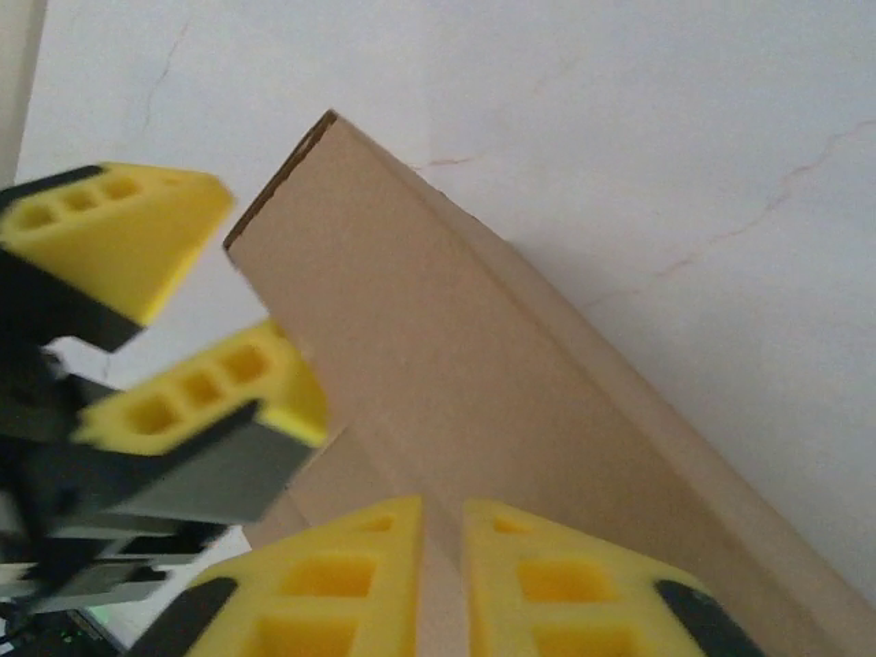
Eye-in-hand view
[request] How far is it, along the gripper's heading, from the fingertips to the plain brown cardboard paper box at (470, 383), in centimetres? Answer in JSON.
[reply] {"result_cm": 3.2}
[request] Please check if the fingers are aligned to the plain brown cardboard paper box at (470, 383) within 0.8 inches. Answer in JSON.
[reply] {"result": true}
